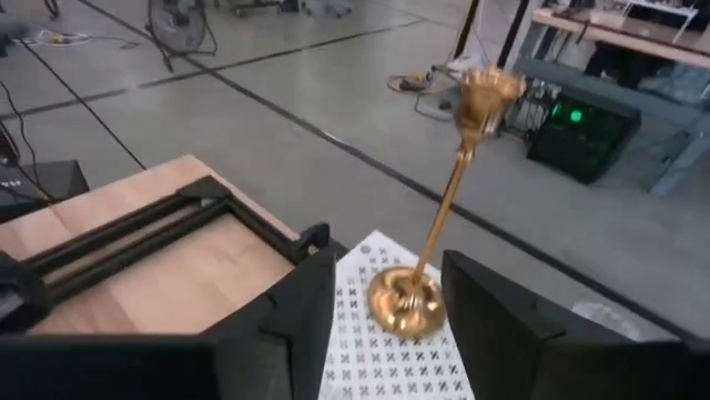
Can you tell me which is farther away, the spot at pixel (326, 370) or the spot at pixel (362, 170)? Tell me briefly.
The spot at pixel (362, 170), by depth.
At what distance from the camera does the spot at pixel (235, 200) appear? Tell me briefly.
Looks like 0.55 metres.
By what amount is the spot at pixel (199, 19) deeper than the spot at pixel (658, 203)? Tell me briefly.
I'd say 0.77 metres.
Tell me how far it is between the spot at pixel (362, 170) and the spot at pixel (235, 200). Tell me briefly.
roughly 1.53 metres
